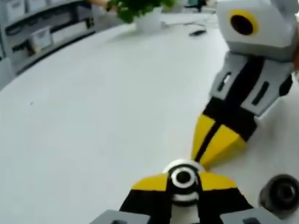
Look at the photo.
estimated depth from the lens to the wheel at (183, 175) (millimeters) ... 128
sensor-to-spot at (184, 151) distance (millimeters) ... 164
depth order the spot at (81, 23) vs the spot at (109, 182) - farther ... spot at (81, 23)
